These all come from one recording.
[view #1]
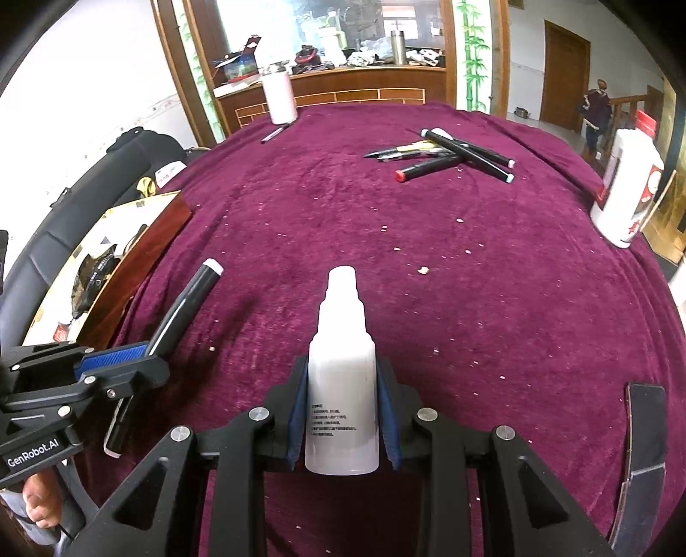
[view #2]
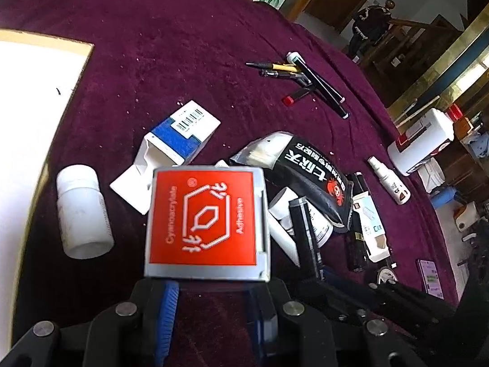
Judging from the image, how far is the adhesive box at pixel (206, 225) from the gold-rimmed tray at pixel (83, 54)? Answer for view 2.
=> about 8.4in
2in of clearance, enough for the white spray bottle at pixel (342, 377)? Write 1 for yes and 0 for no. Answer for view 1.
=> 1
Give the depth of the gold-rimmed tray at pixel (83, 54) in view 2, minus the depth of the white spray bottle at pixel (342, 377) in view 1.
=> 4.5in
